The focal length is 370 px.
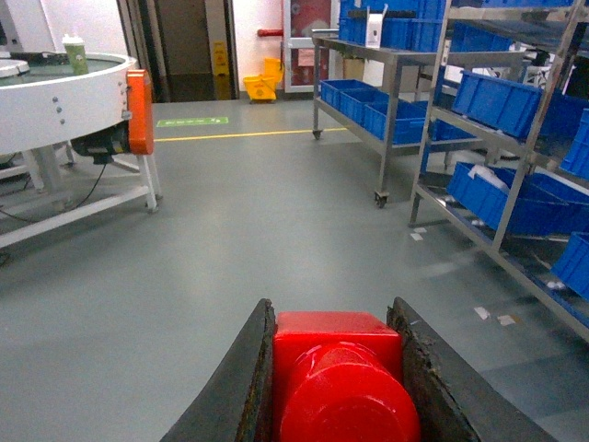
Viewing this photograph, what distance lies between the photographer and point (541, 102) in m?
1.188

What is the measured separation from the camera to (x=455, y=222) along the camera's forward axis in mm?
1708

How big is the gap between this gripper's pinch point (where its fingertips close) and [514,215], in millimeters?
1568

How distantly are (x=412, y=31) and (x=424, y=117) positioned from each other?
519 millimetres

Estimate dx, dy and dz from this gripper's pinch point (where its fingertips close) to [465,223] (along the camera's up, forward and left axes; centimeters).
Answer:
(5.7, 156.1, -73.8)

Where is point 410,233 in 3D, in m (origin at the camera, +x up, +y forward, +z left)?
(-0.015, 2.096, -0.631)

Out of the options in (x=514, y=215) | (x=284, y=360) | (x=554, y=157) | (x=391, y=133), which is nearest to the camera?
(x=284, y=360)

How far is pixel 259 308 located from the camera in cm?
10.1

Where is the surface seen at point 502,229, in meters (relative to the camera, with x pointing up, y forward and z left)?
(0.004, 1.435, -0.790)

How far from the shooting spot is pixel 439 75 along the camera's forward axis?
1.739 m

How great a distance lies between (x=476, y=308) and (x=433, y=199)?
1.918 feet

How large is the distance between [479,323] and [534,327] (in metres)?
0.218

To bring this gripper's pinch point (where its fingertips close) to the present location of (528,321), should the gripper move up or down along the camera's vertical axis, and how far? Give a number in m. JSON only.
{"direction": "down", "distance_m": 0.350}

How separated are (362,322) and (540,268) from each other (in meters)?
1.735

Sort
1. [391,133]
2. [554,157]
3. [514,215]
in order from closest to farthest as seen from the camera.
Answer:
1. [554,157]
2. [514,215]
3. [391,133]

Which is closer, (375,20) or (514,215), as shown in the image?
(514,215)

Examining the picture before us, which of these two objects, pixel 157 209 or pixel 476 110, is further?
pixel 157 209

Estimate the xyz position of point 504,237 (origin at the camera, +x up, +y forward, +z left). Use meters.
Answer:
(-0.025, 1.453, -0.811)

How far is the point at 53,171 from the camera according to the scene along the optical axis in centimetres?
217.8

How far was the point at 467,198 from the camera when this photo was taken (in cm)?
178.7

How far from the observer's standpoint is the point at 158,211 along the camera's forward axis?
7.613ft

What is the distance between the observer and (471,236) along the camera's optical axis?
1.611 m

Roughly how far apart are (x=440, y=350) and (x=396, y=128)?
2.229 meters

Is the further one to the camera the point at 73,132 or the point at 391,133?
the point at 391,133

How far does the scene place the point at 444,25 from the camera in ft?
5.348

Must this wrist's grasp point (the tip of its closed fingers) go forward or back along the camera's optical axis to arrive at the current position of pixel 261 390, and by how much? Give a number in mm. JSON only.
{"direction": "back", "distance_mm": 31}

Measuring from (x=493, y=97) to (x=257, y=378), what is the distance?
68.22 inches
